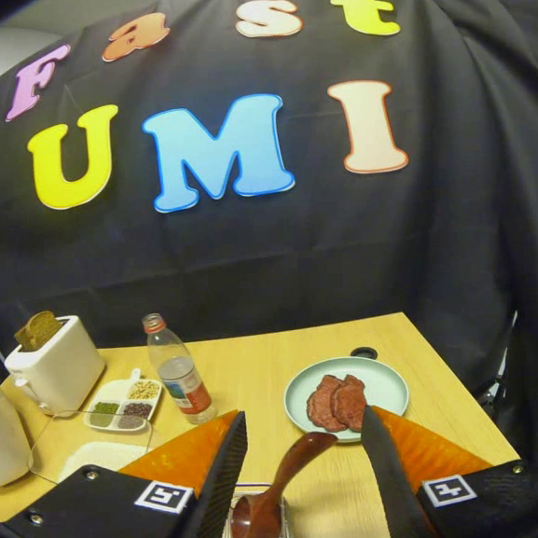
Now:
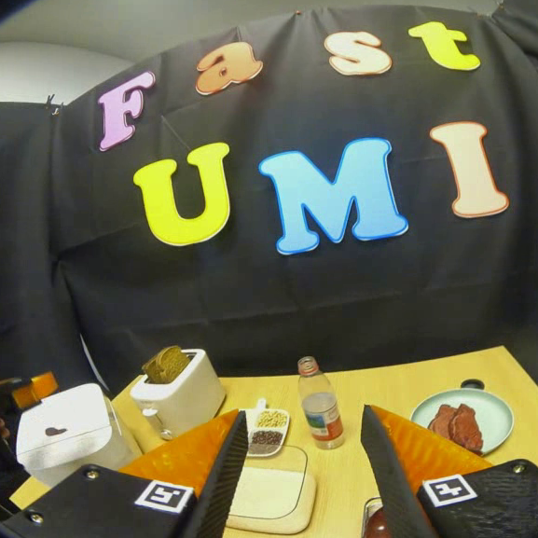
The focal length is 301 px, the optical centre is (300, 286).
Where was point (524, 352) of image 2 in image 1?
[427, 321]
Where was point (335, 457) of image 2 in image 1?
hidden
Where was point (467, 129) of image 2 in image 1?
[369, 87]
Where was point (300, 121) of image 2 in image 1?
[193, 81]
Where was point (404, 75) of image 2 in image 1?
[312, 38]
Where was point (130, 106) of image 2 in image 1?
[40, 77]
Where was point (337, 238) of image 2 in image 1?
[217, 194]
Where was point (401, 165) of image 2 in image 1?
[291, 120]
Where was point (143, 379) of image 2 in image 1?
[17, 349]
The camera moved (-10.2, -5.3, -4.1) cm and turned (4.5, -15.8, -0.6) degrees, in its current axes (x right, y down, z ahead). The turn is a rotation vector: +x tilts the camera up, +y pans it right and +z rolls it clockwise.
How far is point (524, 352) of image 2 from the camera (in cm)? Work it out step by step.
Match in image 1: (427, 321)
Lens distortion: too large to triangulate
Depth by eye ≈ 70.8 cm
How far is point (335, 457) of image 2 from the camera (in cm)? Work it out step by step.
Match in image 1: hidden, so can't triangulate
Depth by eye ≈ 45.3 cm
